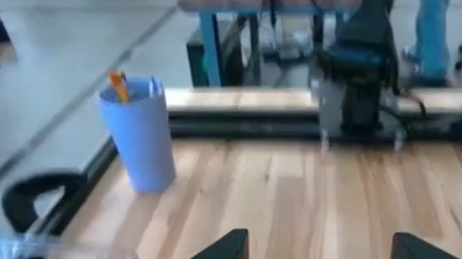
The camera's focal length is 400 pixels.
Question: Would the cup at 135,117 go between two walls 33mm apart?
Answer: no

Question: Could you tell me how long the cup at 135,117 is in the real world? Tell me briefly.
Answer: The maximum extent of the cup at 135,117 is roughly 144mm.

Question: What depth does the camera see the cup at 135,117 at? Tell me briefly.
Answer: The z-distance from the camera to the cup at 135,117 is 460mm.

